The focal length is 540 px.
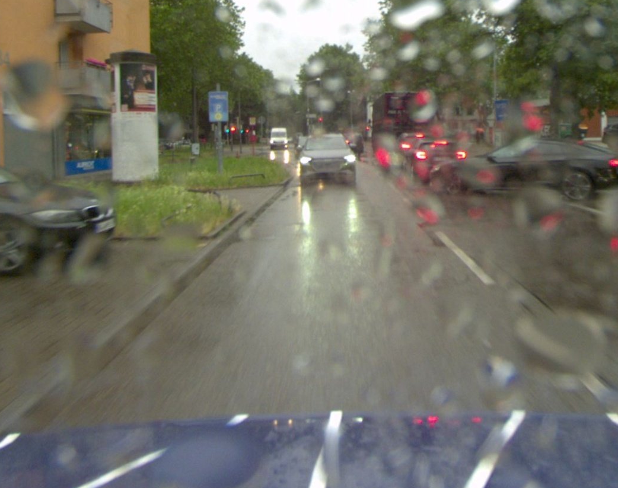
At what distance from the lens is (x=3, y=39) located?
54.3ft

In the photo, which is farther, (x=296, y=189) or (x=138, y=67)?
(x=296, y=189)

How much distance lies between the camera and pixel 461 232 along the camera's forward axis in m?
9.21

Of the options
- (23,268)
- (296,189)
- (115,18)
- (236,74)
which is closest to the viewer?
(23,268)

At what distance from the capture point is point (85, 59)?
21.6 m

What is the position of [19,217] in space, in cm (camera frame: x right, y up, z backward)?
(-323, 34, -629)

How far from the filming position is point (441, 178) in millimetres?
13623

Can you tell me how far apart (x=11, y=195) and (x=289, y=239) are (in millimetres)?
3963

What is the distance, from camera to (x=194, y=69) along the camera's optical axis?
128 ft

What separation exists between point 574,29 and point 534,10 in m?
1.26

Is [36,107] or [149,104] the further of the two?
[36,107]

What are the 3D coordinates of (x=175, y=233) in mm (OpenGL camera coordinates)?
(-2097, 229, -8855)

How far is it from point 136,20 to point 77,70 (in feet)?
20.0

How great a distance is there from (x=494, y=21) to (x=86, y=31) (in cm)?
1565

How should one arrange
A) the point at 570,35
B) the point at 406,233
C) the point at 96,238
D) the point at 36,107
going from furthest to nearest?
the point at 36,107 > the point at 570,35 > the point at 406,233 > the point at 96,238

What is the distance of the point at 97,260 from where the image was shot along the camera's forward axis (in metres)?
7.76

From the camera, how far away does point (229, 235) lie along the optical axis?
934 centimetres

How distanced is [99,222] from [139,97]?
10.3 meters

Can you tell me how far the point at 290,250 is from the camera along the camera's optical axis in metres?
8.09

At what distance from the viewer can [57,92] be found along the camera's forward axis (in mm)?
19769

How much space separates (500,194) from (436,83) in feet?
111

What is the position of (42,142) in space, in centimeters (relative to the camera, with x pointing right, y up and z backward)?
(-932, 366, -1919)

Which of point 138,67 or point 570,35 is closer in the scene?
point 570,35
